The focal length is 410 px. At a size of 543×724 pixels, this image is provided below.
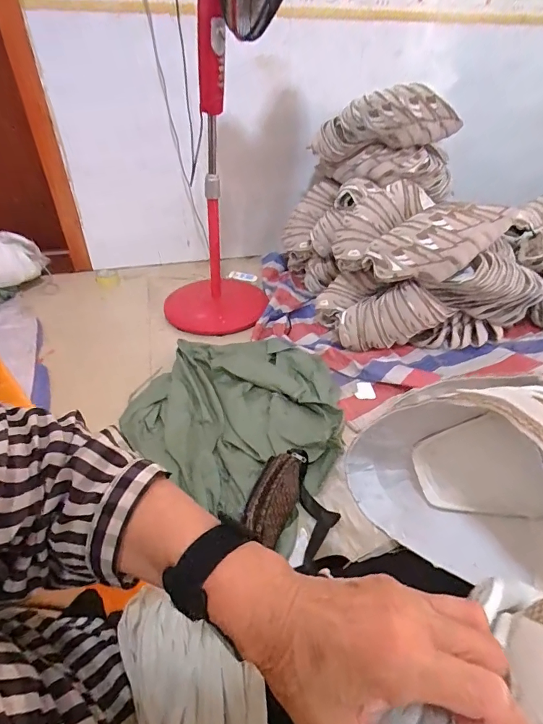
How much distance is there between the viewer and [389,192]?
54.33 inches

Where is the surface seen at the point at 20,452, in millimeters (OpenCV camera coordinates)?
(-166, 60, 267)

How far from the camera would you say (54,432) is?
0.28 m

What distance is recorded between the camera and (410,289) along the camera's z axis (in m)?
1.28

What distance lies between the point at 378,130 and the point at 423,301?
26.19 inches

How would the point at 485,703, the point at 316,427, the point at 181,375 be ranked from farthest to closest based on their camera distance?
the point at 181,375
the point at 316,427
the point at 485,703

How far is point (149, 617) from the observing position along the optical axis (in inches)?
13.27

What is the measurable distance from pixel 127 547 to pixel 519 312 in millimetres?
1472

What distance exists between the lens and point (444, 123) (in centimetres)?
147.2

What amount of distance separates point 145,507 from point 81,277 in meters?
1.99

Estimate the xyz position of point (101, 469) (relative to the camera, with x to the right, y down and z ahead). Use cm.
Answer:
(-11.5, 7.3, 27.5)

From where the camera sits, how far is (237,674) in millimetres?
291

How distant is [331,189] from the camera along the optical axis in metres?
1.70

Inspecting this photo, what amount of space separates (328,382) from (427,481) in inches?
34.21

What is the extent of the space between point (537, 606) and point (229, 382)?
1.02 metres

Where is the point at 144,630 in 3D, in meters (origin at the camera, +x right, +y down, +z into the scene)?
(-0.102, 0.214, 0.325)

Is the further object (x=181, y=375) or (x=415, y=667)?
(x=181, y=375)

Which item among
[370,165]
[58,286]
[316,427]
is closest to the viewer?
[316,427]

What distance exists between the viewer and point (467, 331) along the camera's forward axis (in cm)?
139.9

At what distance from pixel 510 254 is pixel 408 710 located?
5.275 ft

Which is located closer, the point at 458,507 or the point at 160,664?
the point at 160,664

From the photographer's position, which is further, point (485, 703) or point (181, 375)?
point (181, 375)

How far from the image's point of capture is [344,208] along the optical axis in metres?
1.60
